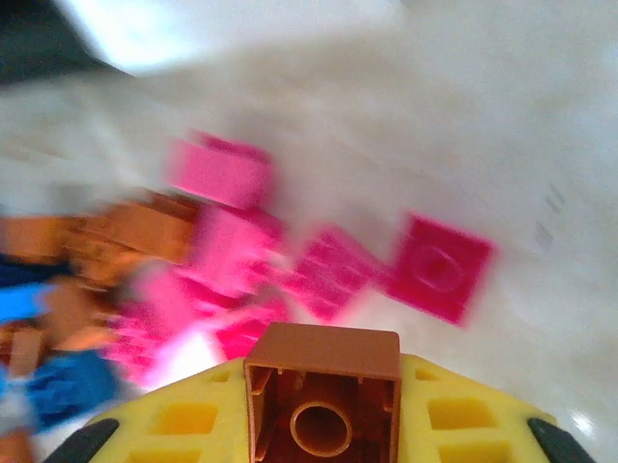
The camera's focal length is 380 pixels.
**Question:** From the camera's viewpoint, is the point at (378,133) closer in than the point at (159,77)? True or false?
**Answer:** true

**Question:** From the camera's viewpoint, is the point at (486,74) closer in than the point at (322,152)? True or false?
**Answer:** true

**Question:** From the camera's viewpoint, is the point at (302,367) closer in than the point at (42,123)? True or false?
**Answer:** true

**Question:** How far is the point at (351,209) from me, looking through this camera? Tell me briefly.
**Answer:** The camera is 0.162 m from the point at (351,209).

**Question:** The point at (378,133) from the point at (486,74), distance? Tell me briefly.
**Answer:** About 0.045 m.

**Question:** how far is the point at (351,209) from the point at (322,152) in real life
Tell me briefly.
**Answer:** roughly 0.028 m

